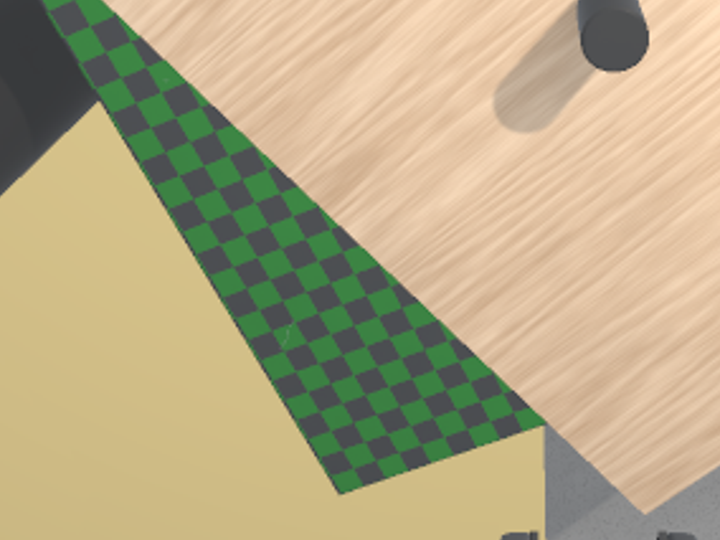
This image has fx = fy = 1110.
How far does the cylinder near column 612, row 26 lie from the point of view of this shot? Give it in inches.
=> 16.3in
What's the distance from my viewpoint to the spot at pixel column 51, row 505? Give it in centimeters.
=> 187.1cm
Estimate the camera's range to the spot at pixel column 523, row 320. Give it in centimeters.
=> 53.6cm
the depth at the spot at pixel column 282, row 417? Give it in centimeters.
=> 173.3cm
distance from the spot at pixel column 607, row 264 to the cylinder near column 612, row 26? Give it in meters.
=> 0.138m
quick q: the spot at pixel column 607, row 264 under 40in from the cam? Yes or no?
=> yes
